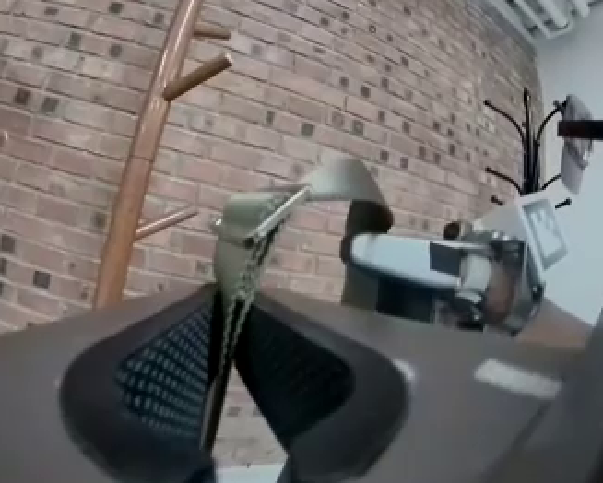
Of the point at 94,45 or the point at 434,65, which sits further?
the point at 434,65

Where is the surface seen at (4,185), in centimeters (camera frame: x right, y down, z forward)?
(-65.6, -7.5, 39.8)

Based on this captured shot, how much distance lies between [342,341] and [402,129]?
94.0 cm

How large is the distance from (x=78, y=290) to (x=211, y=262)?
0.325 m

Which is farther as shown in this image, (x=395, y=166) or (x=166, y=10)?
(x=395, y=166)

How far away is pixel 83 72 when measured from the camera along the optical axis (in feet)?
1.384

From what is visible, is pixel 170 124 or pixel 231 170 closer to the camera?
pixel 170 124

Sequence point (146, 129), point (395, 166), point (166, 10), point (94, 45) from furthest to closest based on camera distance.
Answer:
1. point (395, 166)
2. point (166, 10)
3. point (94, 45)
4. point (146, 129)

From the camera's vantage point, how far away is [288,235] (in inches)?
29.25

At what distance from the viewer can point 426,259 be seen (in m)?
0.190

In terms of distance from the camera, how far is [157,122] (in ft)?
0.861

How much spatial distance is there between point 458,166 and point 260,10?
909mm

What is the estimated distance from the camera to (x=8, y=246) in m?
0.433

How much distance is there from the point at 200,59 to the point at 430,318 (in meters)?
0.677

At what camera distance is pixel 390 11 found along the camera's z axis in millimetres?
789

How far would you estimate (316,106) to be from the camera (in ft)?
2.331

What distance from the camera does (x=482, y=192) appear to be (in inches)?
44.84

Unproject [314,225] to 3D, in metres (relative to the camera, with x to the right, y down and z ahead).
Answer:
(0.035, -0.041, 0.773)

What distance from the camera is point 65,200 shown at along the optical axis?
47.6 cm

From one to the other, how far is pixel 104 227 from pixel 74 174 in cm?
14.2

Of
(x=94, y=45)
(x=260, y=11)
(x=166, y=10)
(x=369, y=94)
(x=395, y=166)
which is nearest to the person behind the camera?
(x=94, y=45)

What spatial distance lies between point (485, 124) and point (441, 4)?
559 millimetres

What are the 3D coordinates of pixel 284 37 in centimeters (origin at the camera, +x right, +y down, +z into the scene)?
(-2.0, -55.0, 63.0)
